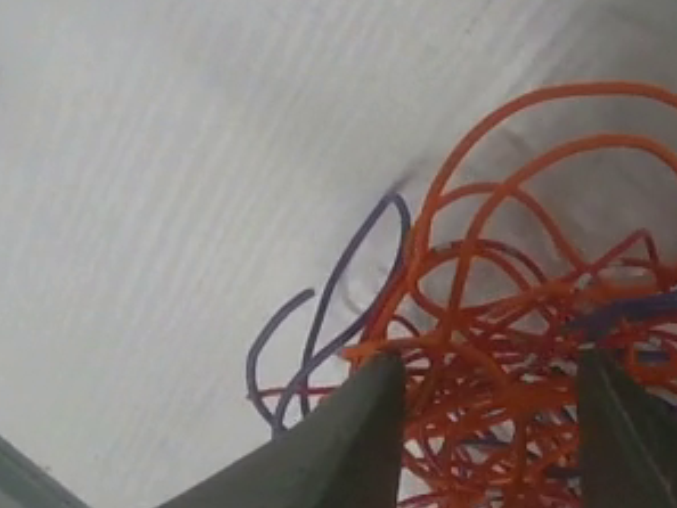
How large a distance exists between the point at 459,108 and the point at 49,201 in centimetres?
11.1

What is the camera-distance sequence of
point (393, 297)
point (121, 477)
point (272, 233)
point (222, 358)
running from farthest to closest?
point (121, 477) → point (222, 358) → point (272, 233) → point (393, 297)

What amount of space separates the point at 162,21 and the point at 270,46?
2.4cm

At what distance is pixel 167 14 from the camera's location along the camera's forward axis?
0.19 meters

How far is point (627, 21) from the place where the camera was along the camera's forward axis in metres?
0.15

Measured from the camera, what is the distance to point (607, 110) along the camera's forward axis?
0.15 metres

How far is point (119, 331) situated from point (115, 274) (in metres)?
0.02

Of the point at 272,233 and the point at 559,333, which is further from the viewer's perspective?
the point at 272,233

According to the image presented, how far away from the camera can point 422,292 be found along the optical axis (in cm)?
18.6

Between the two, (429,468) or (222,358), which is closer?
(429,468)

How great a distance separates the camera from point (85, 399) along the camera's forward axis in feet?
0.84

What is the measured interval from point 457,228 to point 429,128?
0.02 meters

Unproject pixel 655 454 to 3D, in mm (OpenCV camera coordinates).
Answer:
(36, 23, 95)

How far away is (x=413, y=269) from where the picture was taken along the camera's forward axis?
0.18 metres

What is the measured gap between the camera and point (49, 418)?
0.27 meters

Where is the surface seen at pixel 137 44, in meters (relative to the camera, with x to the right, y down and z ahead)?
(-0.041, -0.043, 0.196)

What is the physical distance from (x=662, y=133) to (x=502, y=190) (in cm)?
3.3

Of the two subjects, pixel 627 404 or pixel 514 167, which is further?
pixel 514 167

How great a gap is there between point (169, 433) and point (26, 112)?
0.09m

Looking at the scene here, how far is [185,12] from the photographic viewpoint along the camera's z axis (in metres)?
0.19

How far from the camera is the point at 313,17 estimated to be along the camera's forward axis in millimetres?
174

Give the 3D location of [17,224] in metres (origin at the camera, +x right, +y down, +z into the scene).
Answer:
(-0.078, -0.007, 0.237)

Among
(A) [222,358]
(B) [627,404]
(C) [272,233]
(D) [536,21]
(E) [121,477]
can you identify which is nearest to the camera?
(B) [627,404]
